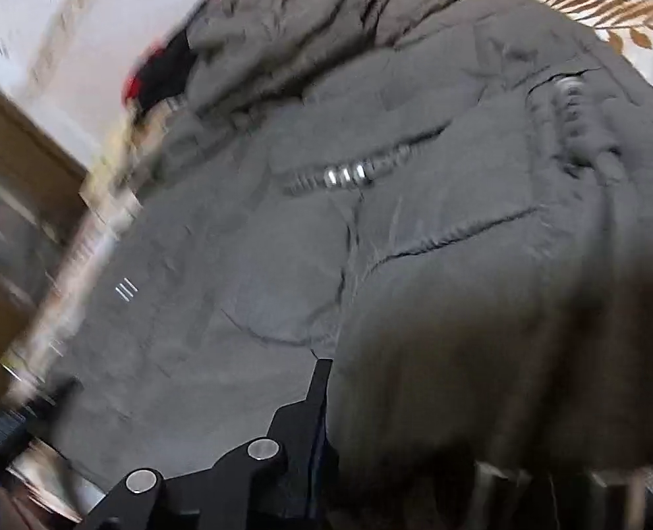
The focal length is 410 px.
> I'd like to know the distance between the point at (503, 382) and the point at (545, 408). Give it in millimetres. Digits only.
10
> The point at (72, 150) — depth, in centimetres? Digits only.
128.2
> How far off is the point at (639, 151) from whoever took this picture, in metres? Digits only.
0.088
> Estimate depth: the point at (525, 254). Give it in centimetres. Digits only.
8.4
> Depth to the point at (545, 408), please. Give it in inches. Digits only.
2.6
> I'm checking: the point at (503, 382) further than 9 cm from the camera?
No
